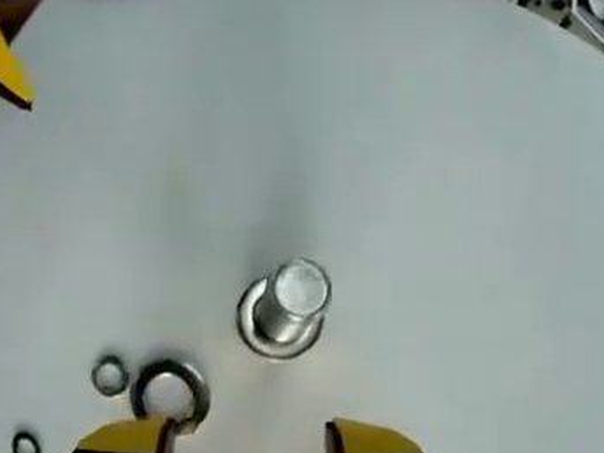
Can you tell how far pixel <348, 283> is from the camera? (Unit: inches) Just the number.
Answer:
6.8
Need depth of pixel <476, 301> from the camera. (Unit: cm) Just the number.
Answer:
18.1
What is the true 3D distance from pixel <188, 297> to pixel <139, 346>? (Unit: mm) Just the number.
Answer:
32
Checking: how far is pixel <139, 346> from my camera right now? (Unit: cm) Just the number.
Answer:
14.7
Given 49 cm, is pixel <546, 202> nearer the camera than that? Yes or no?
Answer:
yes
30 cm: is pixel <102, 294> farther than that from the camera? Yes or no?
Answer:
no
